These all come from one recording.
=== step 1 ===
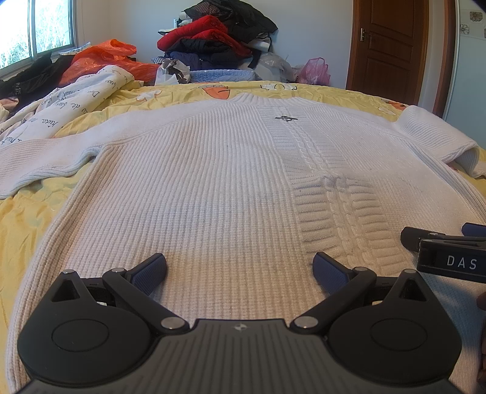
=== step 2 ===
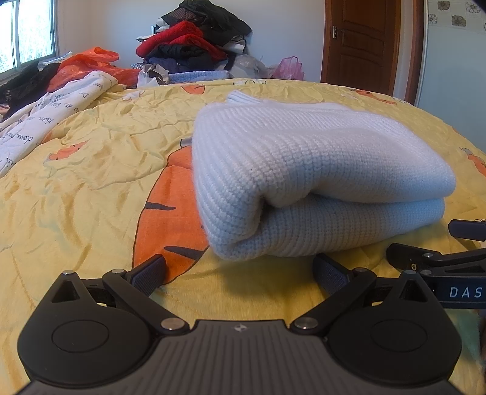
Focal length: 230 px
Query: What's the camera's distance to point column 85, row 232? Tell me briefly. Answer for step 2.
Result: It's 16.2 centimeters away.
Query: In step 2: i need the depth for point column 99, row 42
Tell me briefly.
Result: Estimated at 179.3 centimeters.
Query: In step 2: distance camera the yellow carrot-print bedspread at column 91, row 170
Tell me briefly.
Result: 23.3 centimeters from the camera.
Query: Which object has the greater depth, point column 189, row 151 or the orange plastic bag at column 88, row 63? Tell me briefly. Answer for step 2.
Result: The orange plastic bag at column 88, row 63 is the more distant one.
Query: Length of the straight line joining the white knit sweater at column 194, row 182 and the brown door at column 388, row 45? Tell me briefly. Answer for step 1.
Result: Looks like 255.6 centimeters.
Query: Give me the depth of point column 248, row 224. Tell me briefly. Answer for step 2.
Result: 11.3 centimeters or so.
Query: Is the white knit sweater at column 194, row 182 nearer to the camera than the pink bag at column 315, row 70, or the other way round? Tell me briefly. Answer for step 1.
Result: The white knit sweater is the nearer one.
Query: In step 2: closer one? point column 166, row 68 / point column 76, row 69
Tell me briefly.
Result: It's point column 76, row 69.
